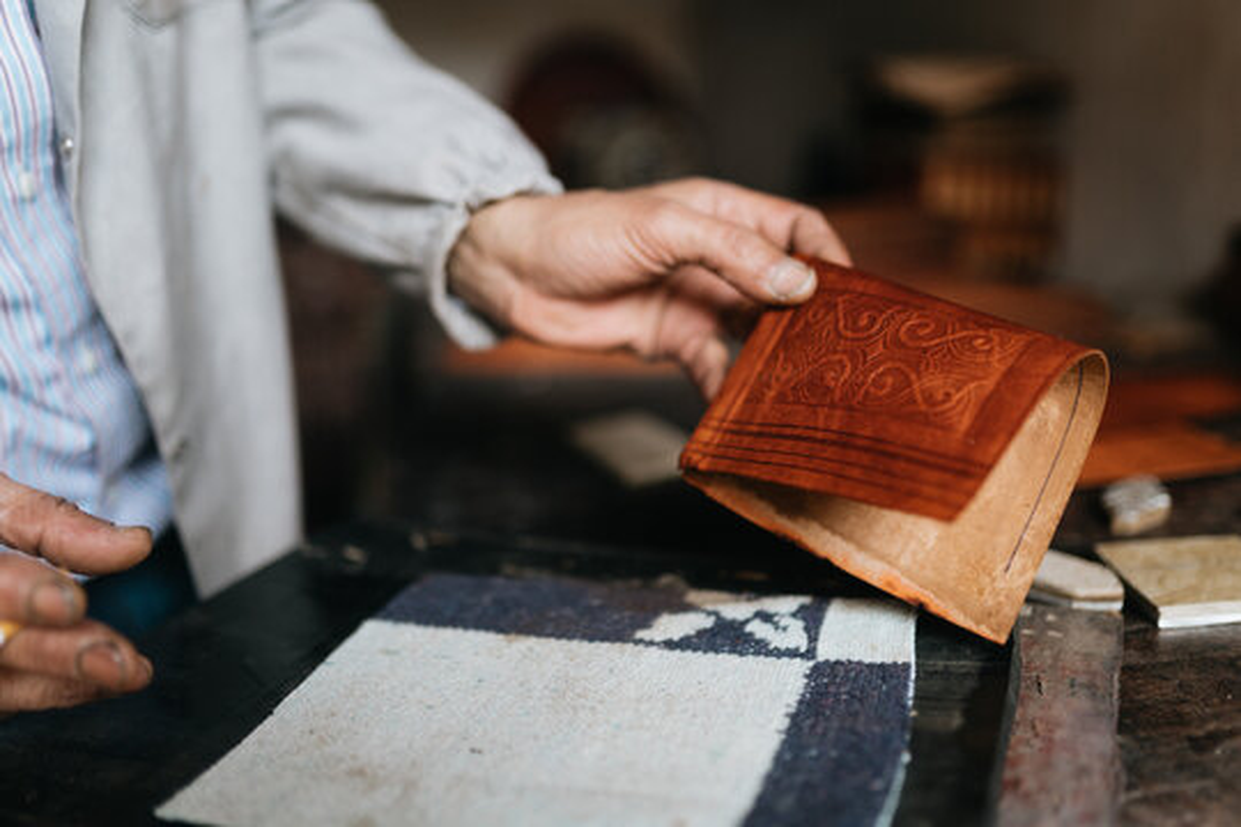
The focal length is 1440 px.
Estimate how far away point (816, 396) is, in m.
0.59
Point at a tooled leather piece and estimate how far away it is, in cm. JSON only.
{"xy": [906, 442], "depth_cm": 55.5}
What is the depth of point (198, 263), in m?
0.80
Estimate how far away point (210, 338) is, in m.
0.81
